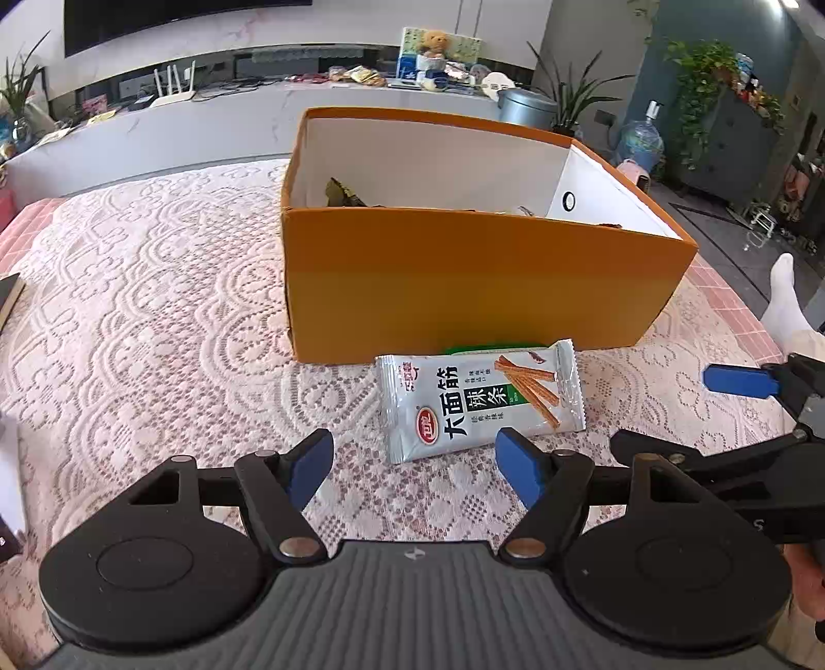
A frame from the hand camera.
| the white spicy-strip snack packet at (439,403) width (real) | 2.2 inches. |
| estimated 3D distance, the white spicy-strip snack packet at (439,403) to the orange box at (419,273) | 3.0 inches. |
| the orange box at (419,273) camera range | 8.1 inches. |
